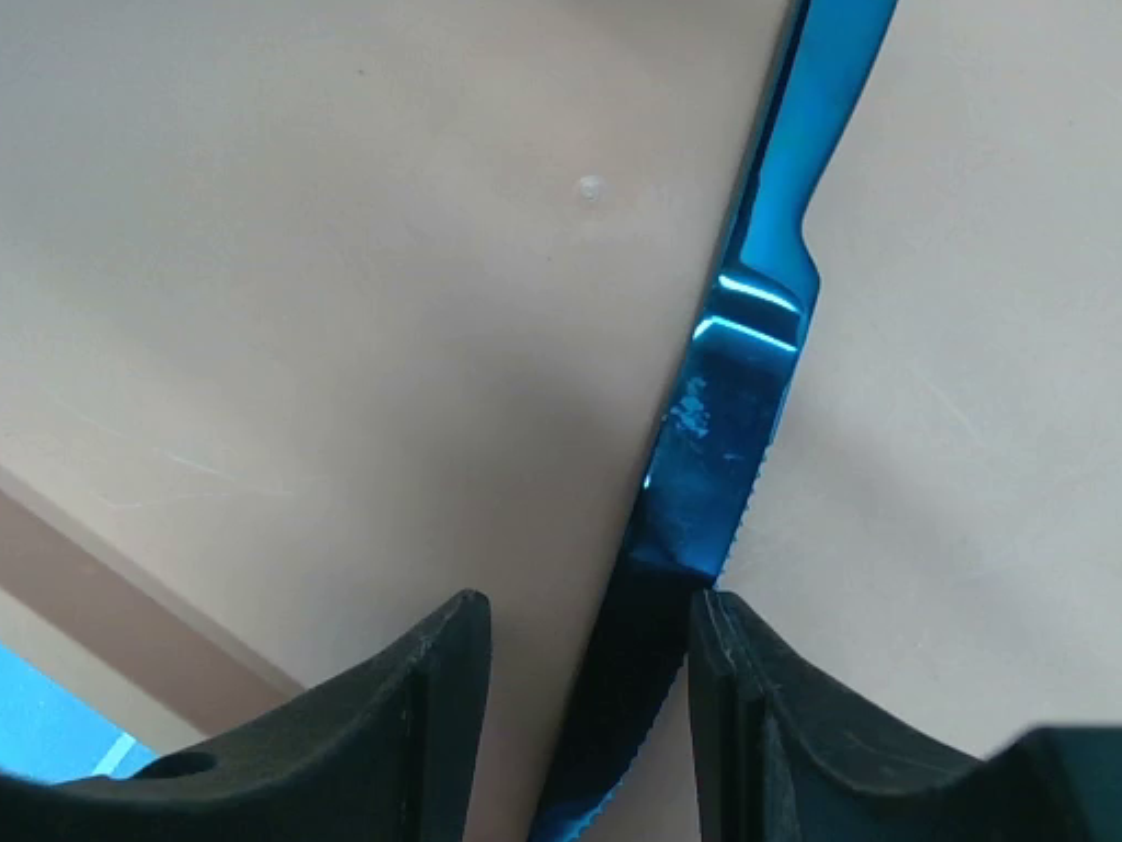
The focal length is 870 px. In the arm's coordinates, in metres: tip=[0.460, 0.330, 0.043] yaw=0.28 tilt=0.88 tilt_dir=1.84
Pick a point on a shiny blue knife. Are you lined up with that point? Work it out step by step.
Shiny blue knife: pixel (761, 290)
Spot straight below the gripper: (588, 601)
Error right in the picture ≈ 0.030 m
Error up in the picture ≈ 0.055 m
Picture right, in the arm's axes = (cos(yaw), sin(yaw)) = (cos(0.28), sin(0.28)) = (0.961, 0.276)
Picture up, in the arm's axes = (-sin(yaw), cos(yaw)) = (-0.276, 0.961)
Move = error right × picture right + error up × picture up = 0.030 × (0.961, 0.276) + 0.055 × (-0.276, 0.961) = (0.014, 0.061) m
Target = tip + move = (0.460, 0.330) + (0.014, 0.061) = (0.474, 0.391) m
Distance to move = √(0.014² + 0.061²) = 0.063 m
Lined up (within 0.02 m)? 0.063 ≥ 0.02, so no
